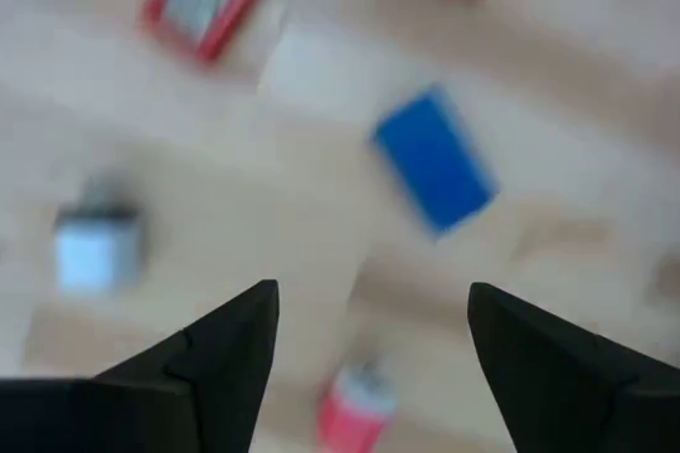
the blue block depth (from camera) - 190 mm
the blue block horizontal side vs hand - right
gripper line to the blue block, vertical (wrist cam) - up 21 mm
